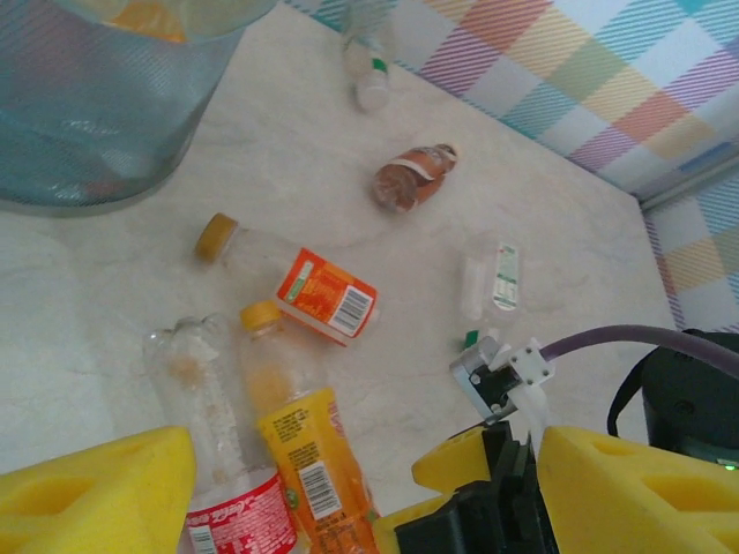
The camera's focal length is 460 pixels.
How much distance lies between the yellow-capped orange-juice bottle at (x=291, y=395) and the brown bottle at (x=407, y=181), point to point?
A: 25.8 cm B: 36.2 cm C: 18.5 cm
A
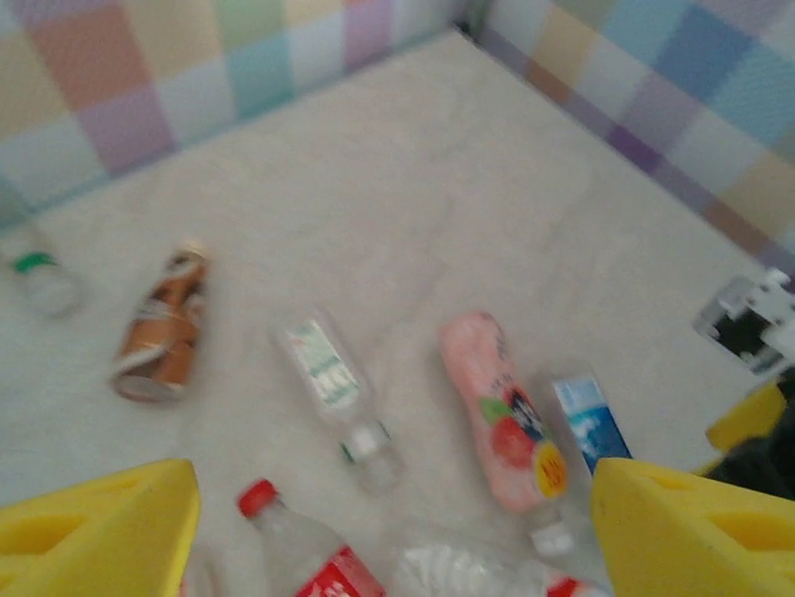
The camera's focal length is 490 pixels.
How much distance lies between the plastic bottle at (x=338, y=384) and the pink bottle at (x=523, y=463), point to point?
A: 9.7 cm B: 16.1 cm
B
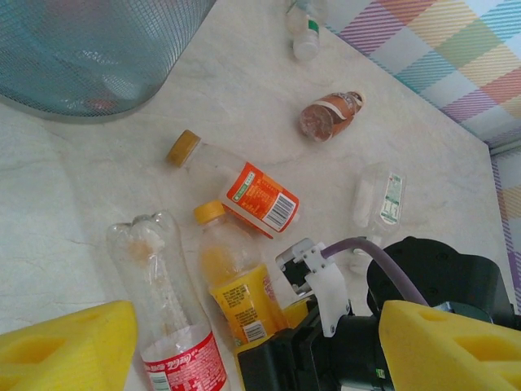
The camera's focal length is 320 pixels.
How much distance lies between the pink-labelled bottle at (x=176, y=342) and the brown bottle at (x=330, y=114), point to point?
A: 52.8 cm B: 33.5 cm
B
